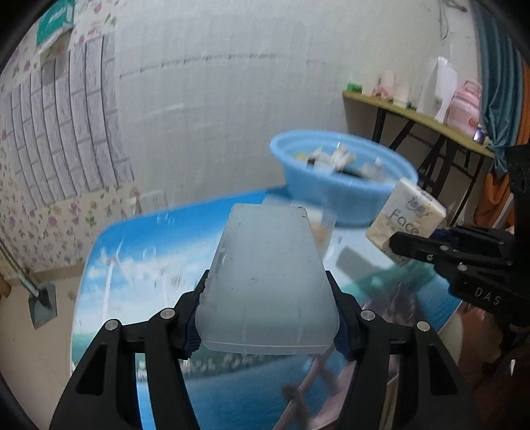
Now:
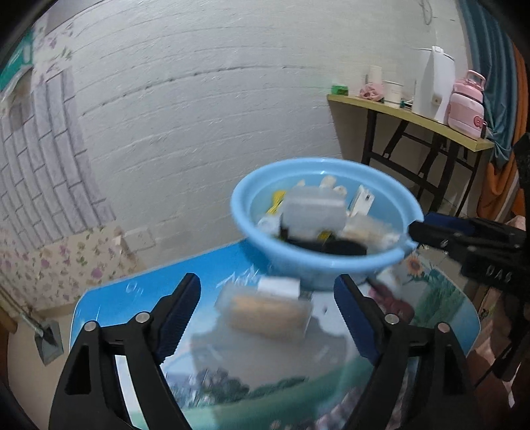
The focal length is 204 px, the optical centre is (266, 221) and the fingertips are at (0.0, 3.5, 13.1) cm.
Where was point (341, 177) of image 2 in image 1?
[352, 150]
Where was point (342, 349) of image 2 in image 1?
[356, 271]
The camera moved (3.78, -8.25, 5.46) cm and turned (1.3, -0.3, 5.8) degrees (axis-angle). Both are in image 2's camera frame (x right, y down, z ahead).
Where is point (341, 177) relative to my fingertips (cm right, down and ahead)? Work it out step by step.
In image 1: (352, 150)
Lens distortion: too large to triangulate
Depth by eye ≈ 33.5 cm
Right of the camera ≈ 13.1 cm
Down from the camera ≈ -7.8 cm
From the fingertips = (right, down, depth) - fingertips = (13.1, -7.8, 33.5) - (0.0, 3.5, 13.1) = (13.1, -11.3, 20.4) cm
Between the fingers? no
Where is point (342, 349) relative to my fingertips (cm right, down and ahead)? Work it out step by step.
In image 1: (356, 271)
Lens distortion: too large to triangulate
Depth by eye ≈ 17.3 cm
Right of the camera ≈ 8.1 cm
Down from the camera ≈ 13.6 cm
From the fingertips = (right, down, depth) - fingertips = (8.1, 13.6, 17.3) - (0.0, 3.5, 13.1) = (8.1, 10.1, 4.2) cm
Between the fingers? no
